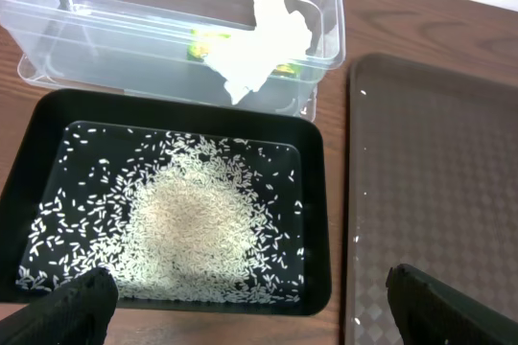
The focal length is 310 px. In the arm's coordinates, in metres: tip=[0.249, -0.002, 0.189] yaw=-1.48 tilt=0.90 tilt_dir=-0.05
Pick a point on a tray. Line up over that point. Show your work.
Tray: at (452, 137)
Where the gripper would land: (208, 304)
Gap right in the image: about 0.295 m
Gap up in the image: about 0.200 m
Image right, in the arm's axes = (cos(yaw), sin(yaw)) = (cos(-1.48), sin(-1.48)) = (0.091, -0.996)
Image up, in the arm's axes = (-sin(yaw), cos(yaw)) = (0.996, 0.091)
Move = gap right * image right + gap up * image up = 0.295 * (0.091, -0.996) + 0.200 * (0.996, 0.091) = (0.226, -0.276) m
Target = tip + move = (0.249, -0.002) + (0.226, -0.276) = (0.475, -0.278) m
Length of the move = sqrt(0.226^2 + (-0.276)^2) = 0.357 m
Lined up before the move (within 0.02 m)? 0.357 >= 0.02, so no
